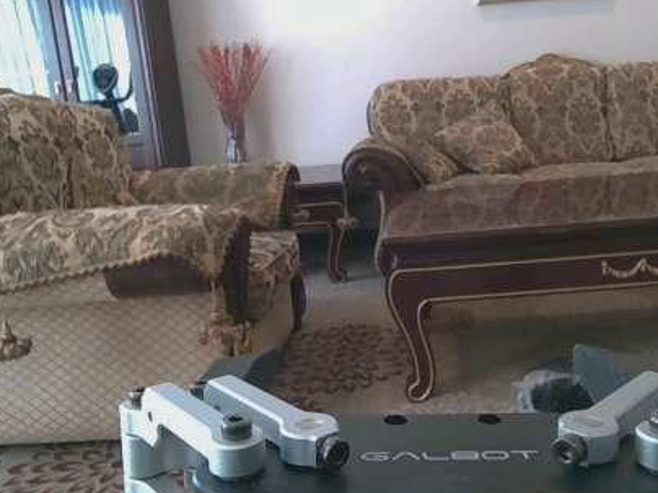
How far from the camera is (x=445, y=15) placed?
358.6cm

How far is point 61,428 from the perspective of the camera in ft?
5.955

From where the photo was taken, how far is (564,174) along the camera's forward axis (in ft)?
10.174

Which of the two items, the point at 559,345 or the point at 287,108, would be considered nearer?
the point at 559,345

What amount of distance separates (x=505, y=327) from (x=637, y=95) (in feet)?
5.629

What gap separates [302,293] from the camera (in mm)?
2624

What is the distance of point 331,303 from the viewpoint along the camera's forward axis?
2896mm

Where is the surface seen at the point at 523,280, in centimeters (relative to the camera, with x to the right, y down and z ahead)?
(55.3, 9.7, 178.7)

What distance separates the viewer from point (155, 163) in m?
3.586

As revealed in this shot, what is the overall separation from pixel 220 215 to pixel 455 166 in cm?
183.6

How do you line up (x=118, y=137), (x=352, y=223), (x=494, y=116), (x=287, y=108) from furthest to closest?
1. (x=287, y=108)
2. (x=494, y=116)
3. (x=352, y=223)
4. (x=118, y=137)

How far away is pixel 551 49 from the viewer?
3558mm

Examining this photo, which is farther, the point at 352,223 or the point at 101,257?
the point at 352,223

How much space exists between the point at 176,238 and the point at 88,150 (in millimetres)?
934

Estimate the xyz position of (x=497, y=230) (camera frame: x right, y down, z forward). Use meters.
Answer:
(0.467, -0.045, 1.743)

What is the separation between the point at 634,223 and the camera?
167.9cm

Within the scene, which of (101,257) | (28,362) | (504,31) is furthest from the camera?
(504,31)

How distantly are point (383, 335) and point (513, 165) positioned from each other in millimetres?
1255

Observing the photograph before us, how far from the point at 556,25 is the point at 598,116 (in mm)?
625

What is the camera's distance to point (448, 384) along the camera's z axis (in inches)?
78.78

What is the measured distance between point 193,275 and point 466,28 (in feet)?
8.774

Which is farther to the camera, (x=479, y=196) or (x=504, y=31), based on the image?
(x=504, y=31)

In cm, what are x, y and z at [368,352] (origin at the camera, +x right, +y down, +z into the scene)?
(14.7, 37.7, 232.0)
